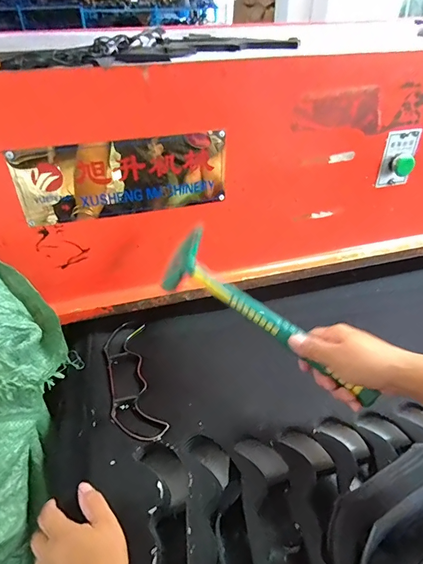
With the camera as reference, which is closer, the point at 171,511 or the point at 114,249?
the point at 171,511

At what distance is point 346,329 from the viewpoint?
1.434 ft

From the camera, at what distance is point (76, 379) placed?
22.13 inches

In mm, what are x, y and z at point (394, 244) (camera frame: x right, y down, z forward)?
(342, -71, 717)

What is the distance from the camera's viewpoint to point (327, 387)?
0.442 m

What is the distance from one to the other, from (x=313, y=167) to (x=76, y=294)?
1.372ft

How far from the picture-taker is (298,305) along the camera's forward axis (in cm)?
75.4

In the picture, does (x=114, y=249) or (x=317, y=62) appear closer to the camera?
(x=317, y=62)

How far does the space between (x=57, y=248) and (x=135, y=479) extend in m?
0.325

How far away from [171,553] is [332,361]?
0.295m

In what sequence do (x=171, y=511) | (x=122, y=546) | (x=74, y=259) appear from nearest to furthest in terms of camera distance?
(x=122, y=546)
(x=171, y=511)
(x=74, y=259)

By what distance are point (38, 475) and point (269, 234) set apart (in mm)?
500

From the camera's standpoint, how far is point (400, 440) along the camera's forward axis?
0.527 m

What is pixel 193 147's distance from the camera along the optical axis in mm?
513

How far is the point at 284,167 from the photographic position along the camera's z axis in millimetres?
587

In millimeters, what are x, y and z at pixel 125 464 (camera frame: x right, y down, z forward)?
(-104, 220, 463)

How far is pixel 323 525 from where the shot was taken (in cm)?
42.7

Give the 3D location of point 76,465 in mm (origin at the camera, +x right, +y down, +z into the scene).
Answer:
(-168, 229, 478)

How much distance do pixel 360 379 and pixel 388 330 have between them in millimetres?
361

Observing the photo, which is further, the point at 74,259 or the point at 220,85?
the point at 74,259

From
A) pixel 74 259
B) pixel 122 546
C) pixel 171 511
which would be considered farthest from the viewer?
pixel 74 259

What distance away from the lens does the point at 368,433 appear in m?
0.503

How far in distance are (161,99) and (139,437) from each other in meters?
0.424
